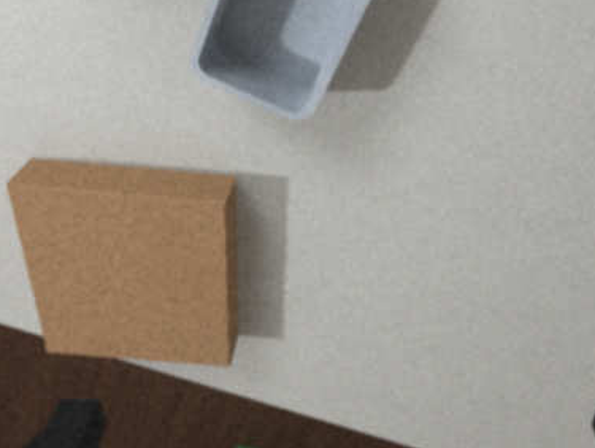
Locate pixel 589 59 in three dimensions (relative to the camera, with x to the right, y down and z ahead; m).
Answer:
(0.163, -0.091, 0.315)

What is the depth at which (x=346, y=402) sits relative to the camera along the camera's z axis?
500mm

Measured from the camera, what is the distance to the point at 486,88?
1.087ft

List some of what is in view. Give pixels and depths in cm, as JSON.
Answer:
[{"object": "box", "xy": [130, 259], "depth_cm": 39.1}]

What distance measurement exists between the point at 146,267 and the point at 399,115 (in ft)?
0.609

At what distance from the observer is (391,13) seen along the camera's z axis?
313 mm

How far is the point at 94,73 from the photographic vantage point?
354 millimetres

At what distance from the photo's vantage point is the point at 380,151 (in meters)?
0.363

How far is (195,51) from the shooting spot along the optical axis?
0.299 metres

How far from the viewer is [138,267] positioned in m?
0.395

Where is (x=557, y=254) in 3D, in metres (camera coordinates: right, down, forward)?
(0.176, 0.021, 0.394)

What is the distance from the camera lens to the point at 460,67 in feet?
1.069
